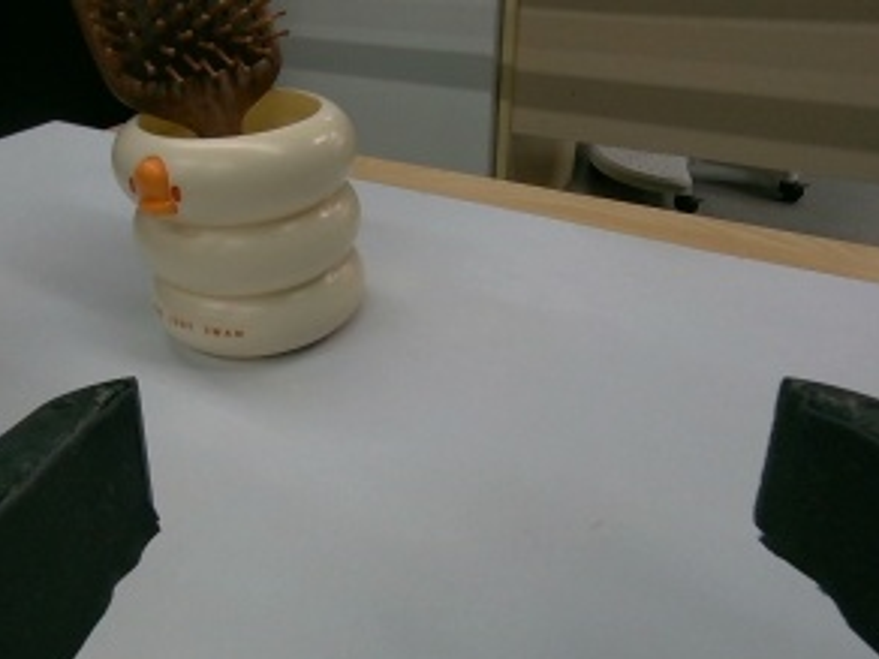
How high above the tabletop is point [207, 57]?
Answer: Its height is 11.9 centimetres.
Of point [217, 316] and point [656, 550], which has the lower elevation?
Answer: Point [656, 550] is lower.
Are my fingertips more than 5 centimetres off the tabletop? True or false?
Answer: True
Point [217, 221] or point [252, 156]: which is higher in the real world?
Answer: It's point [252, 156].
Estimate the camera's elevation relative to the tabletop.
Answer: The camera is at 17.6 centimetres.
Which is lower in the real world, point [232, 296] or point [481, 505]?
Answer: Point [481, 505] is lower.
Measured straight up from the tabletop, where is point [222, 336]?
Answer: It's 1.8 centimetres up.
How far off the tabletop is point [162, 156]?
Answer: Its height is 9.5 centimetres.
